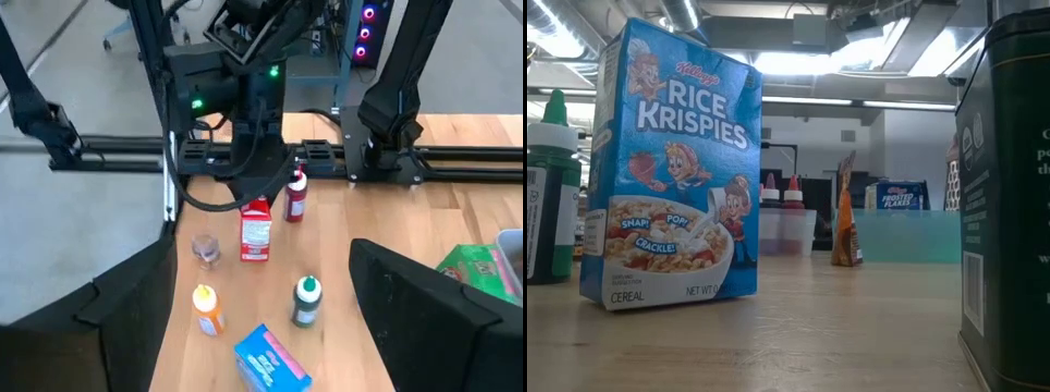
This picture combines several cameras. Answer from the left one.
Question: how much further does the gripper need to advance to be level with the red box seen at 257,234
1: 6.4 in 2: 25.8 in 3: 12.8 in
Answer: 3

